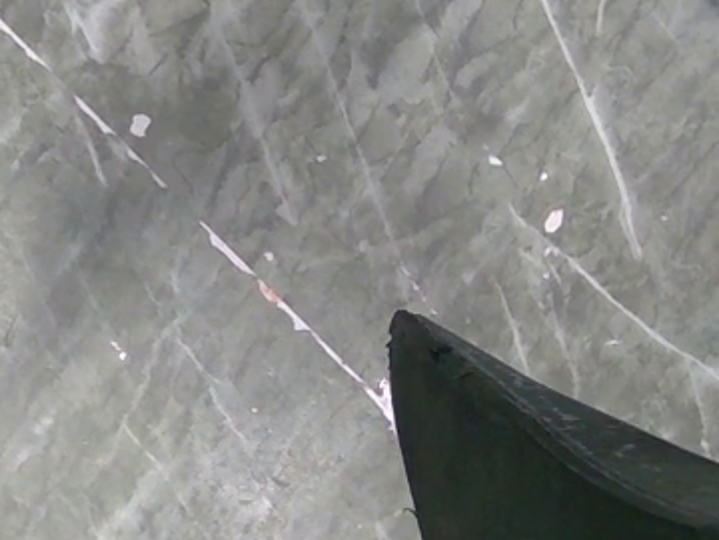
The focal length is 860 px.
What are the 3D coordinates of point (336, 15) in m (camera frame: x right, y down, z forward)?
(-0.008, -0.084, 0.284)

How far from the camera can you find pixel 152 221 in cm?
27.8

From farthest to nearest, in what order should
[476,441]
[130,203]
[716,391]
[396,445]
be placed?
[716,391]
[396,445]
[130,203]
[476,441]

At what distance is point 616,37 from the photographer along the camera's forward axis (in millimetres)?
308

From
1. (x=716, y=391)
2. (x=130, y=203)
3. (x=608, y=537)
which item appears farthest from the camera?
(x=716, y=391)

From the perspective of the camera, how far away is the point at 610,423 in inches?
4.17

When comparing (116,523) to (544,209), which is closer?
(116,523)

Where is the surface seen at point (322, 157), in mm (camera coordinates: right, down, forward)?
(-13, -37, 289)

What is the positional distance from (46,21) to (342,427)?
0.17 metres

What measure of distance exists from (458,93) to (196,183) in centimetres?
9.2

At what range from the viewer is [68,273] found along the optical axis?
273mm

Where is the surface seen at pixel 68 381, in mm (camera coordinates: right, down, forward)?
(-96, 37, 277)

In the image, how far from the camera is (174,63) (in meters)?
0.27

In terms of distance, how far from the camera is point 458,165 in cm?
30.0

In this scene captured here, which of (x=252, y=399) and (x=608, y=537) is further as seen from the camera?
(x=252, y=399)

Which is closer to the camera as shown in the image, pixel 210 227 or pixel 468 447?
pixel 468 447

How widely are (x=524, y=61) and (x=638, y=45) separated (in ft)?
0.13

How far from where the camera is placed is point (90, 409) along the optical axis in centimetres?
28.0

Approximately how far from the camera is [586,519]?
0.281ft

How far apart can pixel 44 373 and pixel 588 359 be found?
18.5 cm

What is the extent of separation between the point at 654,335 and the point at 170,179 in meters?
0.17

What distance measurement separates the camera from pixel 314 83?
28.5 centimetres

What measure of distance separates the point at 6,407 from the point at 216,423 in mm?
71
